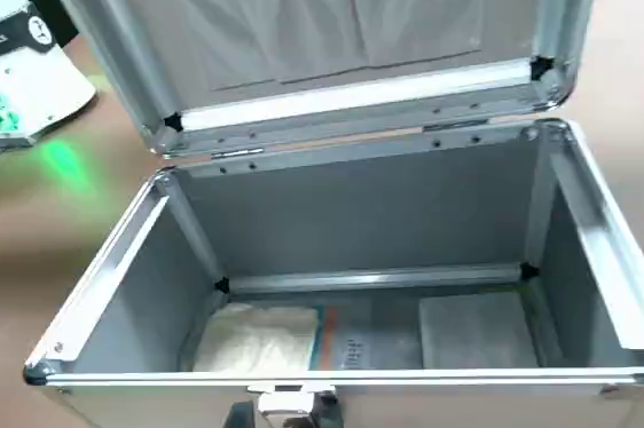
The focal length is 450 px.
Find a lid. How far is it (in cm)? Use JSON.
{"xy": [213, 71], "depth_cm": 28.0}
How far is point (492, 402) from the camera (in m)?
0.147
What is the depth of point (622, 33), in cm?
49.4
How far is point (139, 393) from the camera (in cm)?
17.6
